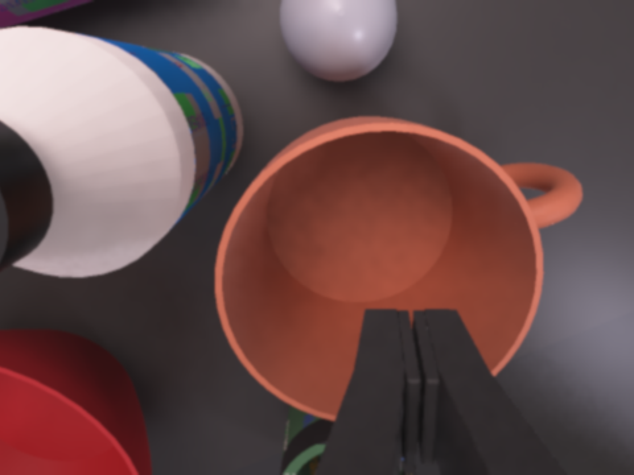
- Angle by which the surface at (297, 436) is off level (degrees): 89
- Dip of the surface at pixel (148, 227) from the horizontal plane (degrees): 59
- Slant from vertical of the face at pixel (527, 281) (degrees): 1
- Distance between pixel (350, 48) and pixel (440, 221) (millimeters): 90
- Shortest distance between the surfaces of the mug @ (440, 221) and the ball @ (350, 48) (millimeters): 14
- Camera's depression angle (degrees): 71
